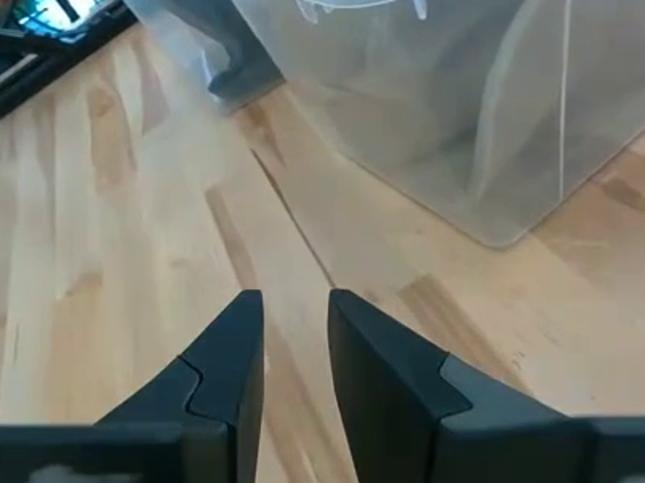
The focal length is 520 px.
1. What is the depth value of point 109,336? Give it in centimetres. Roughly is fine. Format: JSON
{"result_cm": 31}
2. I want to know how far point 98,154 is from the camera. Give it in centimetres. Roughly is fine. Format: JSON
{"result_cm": 46}
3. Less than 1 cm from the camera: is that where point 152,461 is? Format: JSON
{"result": false}
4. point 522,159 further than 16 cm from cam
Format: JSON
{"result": true}
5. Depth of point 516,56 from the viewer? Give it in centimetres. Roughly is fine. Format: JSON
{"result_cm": 18}
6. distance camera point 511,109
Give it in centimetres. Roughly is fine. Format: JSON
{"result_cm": 20}
